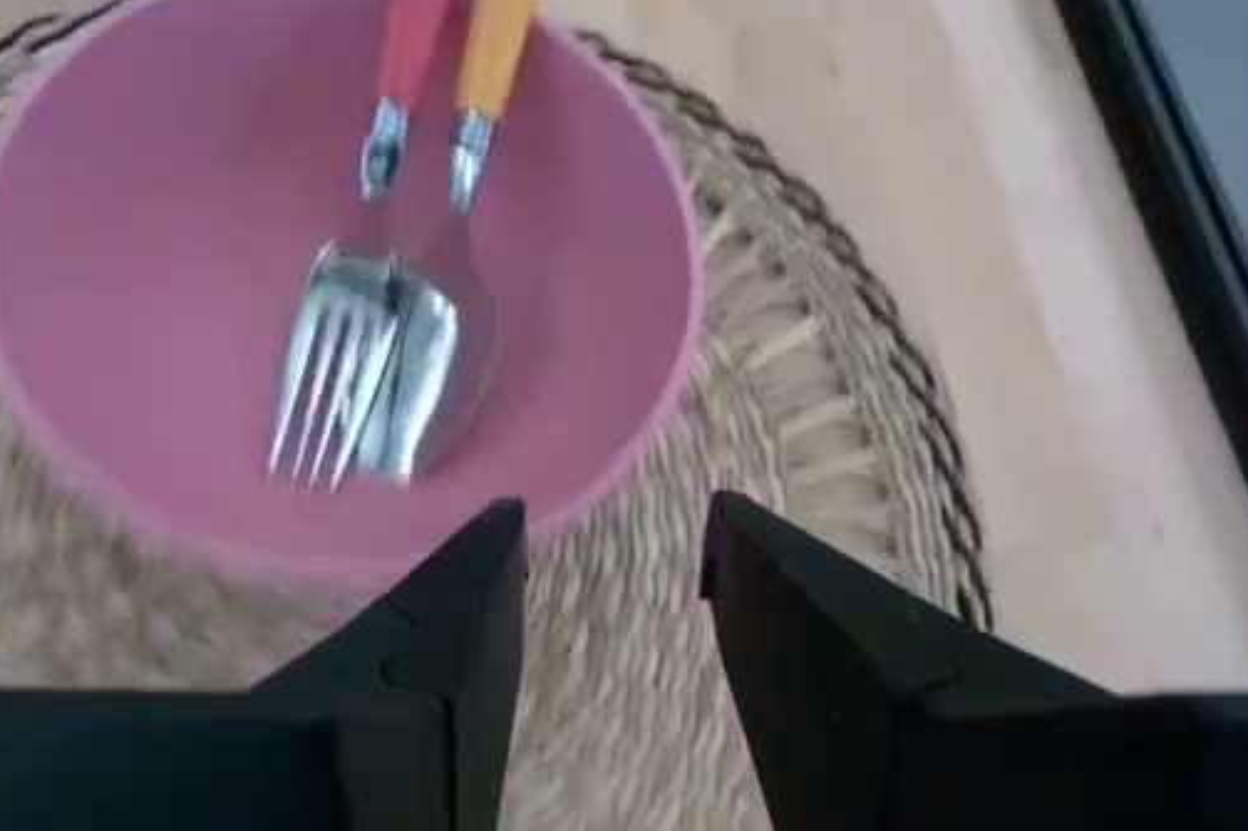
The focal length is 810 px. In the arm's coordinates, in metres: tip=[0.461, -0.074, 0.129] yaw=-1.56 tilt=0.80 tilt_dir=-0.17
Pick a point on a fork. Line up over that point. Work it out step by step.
Fork: pixel (343, 331)
Where the gripper would land: (493, 638)
Error right in the picture ~ -0.045 m
Error up in the picture ~ 0.073 m
Picture right, in the arm's axes = (cos(yaw), sin(yaw)) = (cos(-1.56), sin(-1.56)) = (0.011, -1.000)
Picture up, in the arm's axes = (-sin(yaw), cos(yaw)) = (1.000, 0.011)
Move = error right * picture right + error up * picture up = -0.045 * (0.011, -1.000) + 0.073 * (1.000, 0.011) = (0.073, 0.046) m
New position = tip + move = (0.461, -0.074) + (0.073, 0.046) = (0.534, -0.028) m
Distance to move = sqrt(0.073**2 + 0.046**2) = 0.086 m
Lined up before moving (within 0.02 m)? 0.086 >= 0.02, so no
